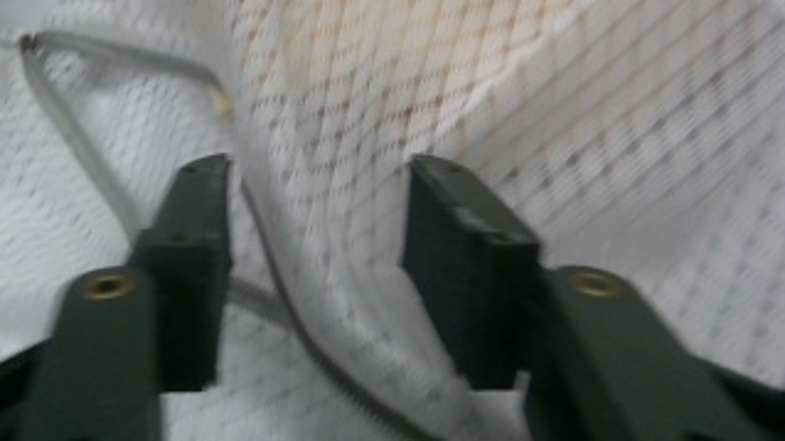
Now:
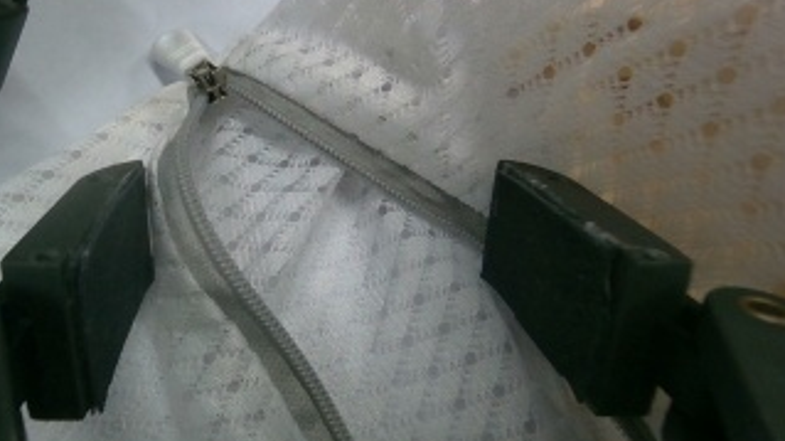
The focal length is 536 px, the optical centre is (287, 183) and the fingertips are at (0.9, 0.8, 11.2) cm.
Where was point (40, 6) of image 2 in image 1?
out of view
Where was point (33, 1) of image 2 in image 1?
out of view
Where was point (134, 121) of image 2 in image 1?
out of view
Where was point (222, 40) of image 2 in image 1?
[34, 22]
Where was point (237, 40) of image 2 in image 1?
[42, 19]
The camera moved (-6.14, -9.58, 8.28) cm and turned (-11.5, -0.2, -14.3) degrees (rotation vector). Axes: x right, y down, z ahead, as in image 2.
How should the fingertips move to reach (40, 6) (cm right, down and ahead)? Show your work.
Same point in image 1: out of view, so can't triangulate
Estimated depth ~ 13.7 cm
Right of the camera = (x - centre x) * depth / focal length = (40 - 287) * 13.7 / 536 = -6.3 cm
Down from the camera = (y - centre y) * depth / focal length = (6 - 183) * 13.7 / 536 = -4.5 cm
From the fingertips = (right, down, depth) - fingertips = (-6.3, -4.5, 13.7) - (0.9, 0.8, 11.2) = (-7.2, -5.3, 2.5) cm
Would closing now pinch that exact spot? no
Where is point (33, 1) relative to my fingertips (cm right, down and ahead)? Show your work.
Same point in image 1: out of view, so can't triangulate
Estimated depth ~ 13.8 cm
Right of the camera = (x - centre x) * depth / focal length = (33 - 287) * 13.8 / 536 = -6.5 cm
Down from the camera = (y - centre y) * depth / focal length = (1 - 183) * 13.8 / 536 = -4.7 cm
From the fingertips = (right, down, depth) - fingertips = (-6.5, -4.7, 13.8) - (0.9, 0.8, 11.2) = (-7.4, -5.5, 2.6) cm
Would closing now pinch that exact spot? no
